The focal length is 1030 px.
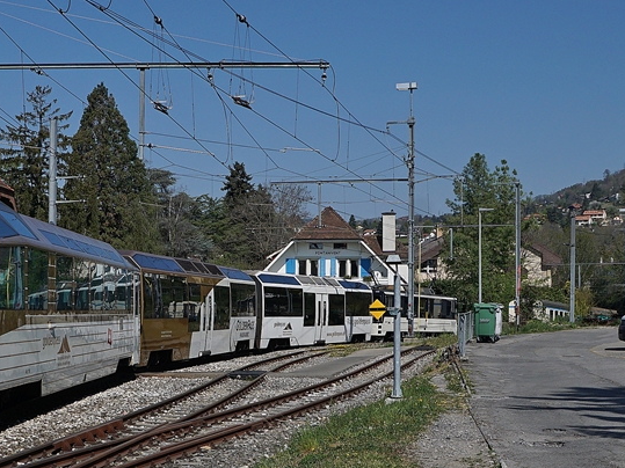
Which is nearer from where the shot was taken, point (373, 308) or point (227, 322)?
point (373, 308)

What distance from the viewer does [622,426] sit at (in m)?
15.7

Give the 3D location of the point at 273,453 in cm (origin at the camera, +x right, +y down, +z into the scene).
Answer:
(-57, 316, 1469)

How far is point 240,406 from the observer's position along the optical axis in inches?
786

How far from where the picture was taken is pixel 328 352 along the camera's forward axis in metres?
38.2

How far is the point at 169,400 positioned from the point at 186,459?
223 inches

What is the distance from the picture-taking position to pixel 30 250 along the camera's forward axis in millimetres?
15657

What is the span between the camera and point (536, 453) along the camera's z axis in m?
13.0

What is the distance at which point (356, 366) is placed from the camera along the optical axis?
2962 centimetres

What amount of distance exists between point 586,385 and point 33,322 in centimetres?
1315

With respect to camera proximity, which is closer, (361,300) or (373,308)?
(373,308)

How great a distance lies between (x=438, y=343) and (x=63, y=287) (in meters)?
28.7

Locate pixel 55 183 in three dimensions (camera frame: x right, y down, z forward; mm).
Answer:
(-7391, -1463, 29156)

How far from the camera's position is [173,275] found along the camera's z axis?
28.1 meters

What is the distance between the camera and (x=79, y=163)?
7621 cm

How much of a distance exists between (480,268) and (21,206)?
1230 inches

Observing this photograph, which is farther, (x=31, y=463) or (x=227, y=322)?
(x=227, y=322)

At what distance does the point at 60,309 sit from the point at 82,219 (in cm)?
4565

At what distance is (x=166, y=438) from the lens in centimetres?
1561

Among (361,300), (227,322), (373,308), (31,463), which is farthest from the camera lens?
(361,300)

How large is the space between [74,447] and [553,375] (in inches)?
617

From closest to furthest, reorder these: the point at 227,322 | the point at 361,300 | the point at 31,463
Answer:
1. the point at 31,463
2. the point at 227,322
3. the point at 361,300

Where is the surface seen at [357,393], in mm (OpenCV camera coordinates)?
(990, 3556, 23051)
